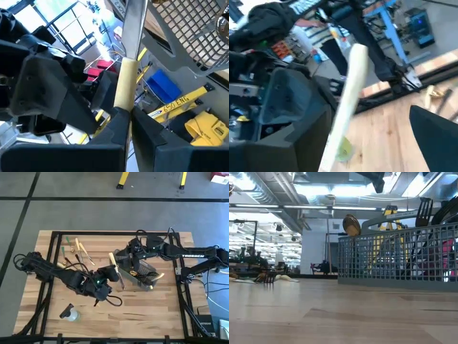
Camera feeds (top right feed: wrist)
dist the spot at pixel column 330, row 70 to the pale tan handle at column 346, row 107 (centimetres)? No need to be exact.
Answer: 351cm
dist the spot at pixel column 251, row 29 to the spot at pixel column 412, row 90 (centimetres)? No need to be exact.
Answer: 54cm
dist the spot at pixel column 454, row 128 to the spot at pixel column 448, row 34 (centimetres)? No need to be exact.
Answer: 275cm
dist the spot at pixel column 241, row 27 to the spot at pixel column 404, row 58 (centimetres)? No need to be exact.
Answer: 212cm
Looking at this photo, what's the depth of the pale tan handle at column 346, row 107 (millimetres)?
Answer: 145mm
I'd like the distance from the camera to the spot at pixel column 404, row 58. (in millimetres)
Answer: 2078mm
